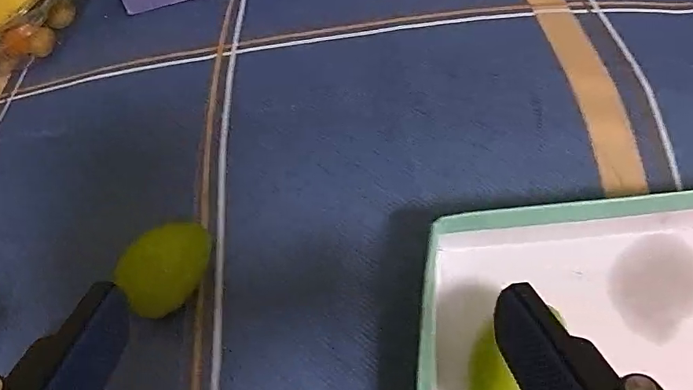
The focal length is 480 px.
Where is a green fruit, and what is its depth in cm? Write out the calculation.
Pixel: (159, 268)
Endpoints: (137, 238), (192, 293)
Apparent size = sqrt((192 - 137)^2 + (293 - 238)^2) = 78 px
True size: about 3.5 cm
Distance = focal length * true size / apparent size = 480 * 3.5 / 78 = 21.5 cm
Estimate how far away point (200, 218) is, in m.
0.242
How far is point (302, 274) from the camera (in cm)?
21.6
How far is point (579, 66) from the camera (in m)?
0.236
